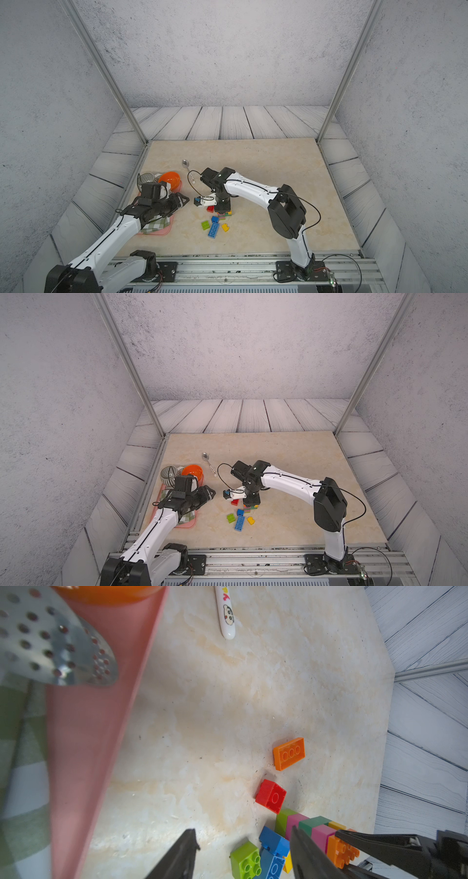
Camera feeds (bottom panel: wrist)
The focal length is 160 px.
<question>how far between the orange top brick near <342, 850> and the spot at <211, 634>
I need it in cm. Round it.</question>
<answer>They're about 27 cm apart.</answer>
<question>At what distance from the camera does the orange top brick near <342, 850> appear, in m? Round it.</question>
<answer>0.19 m, roughly.</answer>
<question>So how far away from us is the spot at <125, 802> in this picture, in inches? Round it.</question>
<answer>The depth is 5 in.</answer>
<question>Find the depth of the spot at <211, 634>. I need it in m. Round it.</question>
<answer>Roughly 0.17 m.</answer>
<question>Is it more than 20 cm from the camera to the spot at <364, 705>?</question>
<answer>Yes.</answer>
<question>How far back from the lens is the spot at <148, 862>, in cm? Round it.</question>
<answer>Maybe 15 cm.</answer>
